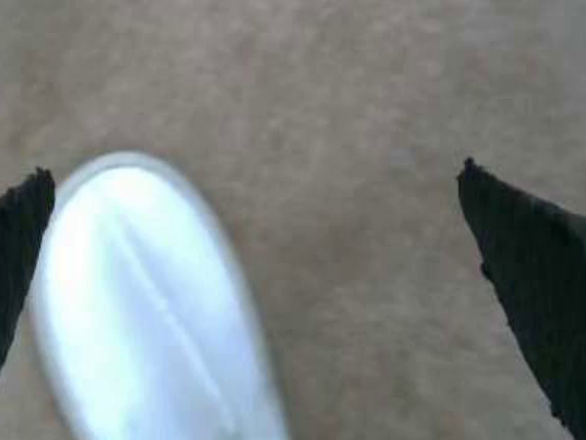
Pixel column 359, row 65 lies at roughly 33 cm from the camera.
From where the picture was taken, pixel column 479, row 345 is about 34 cm away.
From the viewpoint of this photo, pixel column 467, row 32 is 36 cm away.
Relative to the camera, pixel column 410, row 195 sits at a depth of 33 cm.
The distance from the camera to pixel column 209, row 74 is 30 cm.
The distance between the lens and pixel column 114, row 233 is 26 cm.
